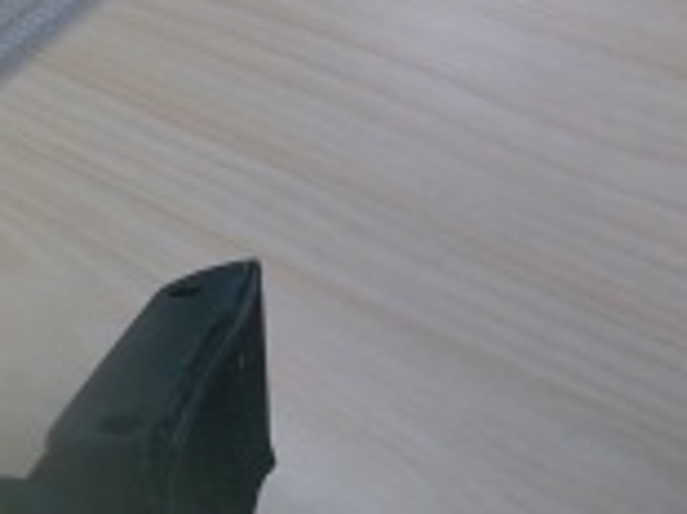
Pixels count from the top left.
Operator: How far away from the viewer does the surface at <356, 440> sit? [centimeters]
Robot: Maybe 20.9cm.
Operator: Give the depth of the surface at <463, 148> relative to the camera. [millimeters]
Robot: 263mm, roughly.
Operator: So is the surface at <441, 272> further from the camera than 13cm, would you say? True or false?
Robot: true
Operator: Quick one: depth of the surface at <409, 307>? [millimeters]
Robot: Somewhere near 230mm.
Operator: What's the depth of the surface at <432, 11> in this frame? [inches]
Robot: I'd say 11.9in.
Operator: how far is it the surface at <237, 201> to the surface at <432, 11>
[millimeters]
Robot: Just about 95mm.
